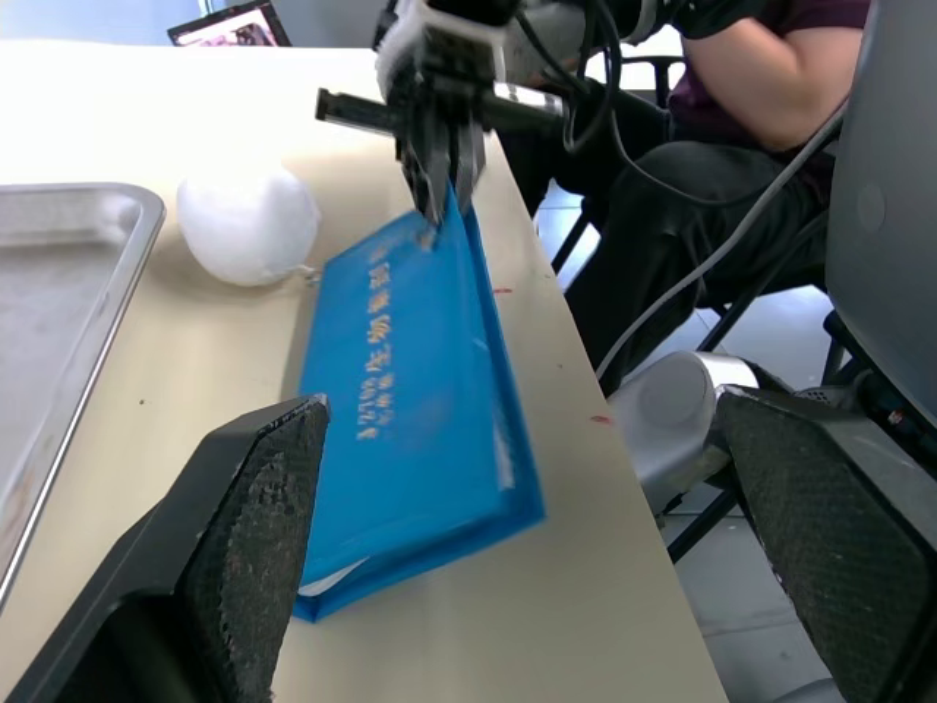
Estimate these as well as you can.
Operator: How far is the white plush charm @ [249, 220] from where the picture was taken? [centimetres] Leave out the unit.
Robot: 27.5
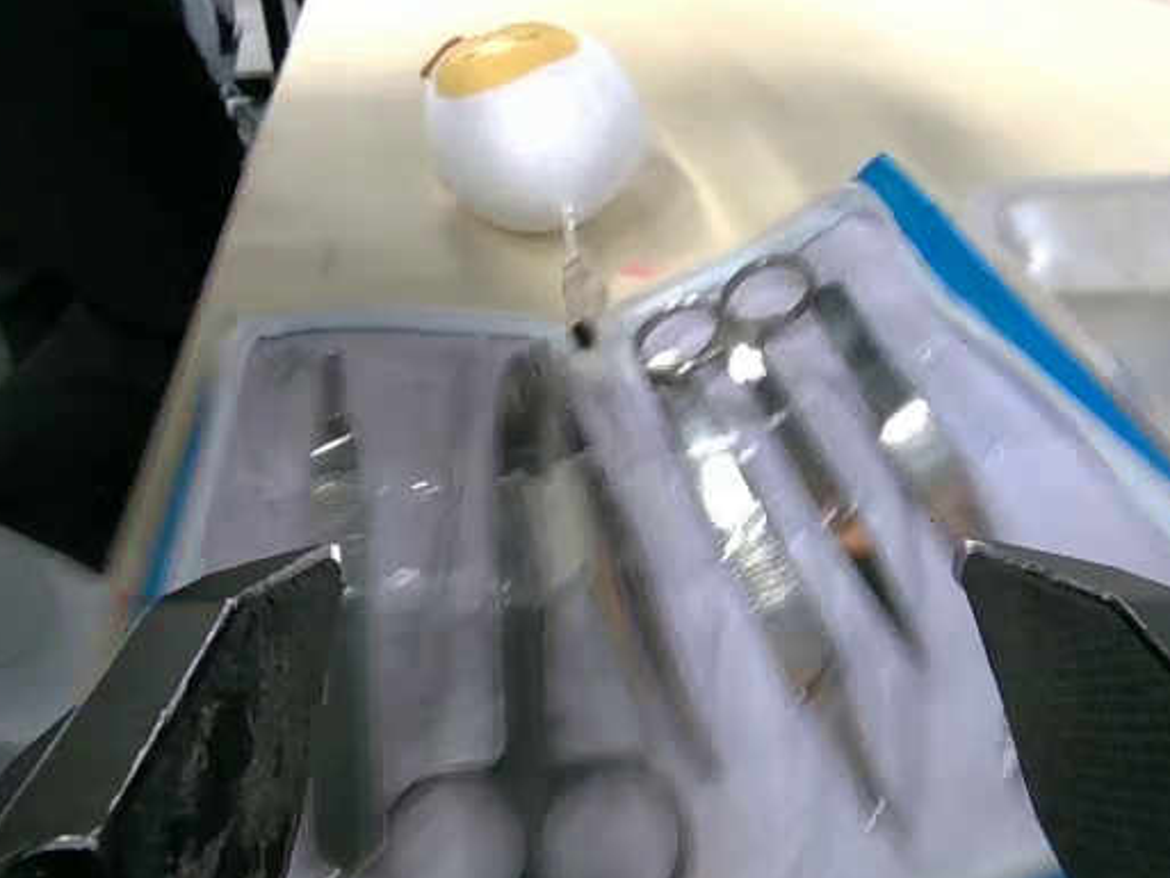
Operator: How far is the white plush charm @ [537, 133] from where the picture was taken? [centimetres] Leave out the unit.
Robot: 26.2
